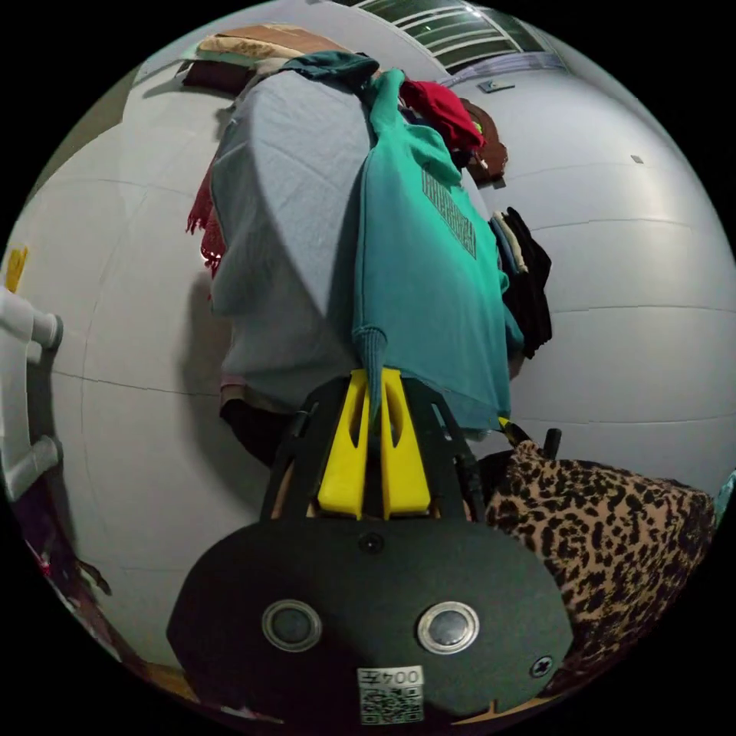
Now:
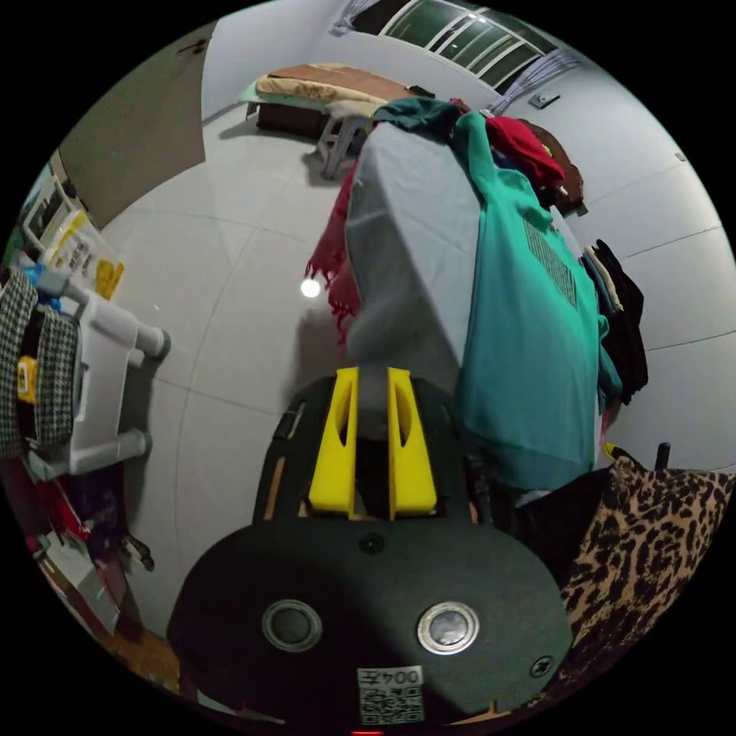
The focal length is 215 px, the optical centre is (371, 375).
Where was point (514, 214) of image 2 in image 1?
[410, 155]
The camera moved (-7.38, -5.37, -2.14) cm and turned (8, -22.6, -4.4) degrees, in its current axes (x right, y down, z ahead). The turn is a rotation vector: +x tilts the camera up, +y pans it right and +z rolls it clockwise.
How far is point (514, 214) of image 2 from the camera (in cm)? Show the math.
In image 1: (410, 155)
Lens distortion: too large to triangulate
Depth ≈ 33.8 cm
